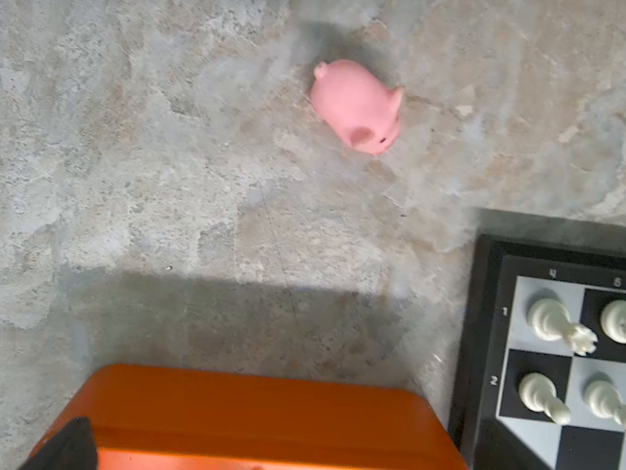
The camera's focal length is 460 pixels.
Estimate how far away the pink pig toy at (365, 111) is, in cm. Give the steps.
Real size ≈ 4.4 cm
Edge pixels: (313, 82), (400, 131)
Size in pixels = √((400 - 313)² + (131 - 82)²) = 100 px
Distance from the camera = focal length · real size / size in pixels = 460 · 4.4 / 100 = 20.2 cm
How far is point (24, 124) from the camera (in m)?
0.223
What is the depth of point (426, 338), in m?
0.235
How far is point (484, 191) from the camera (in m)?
0.231
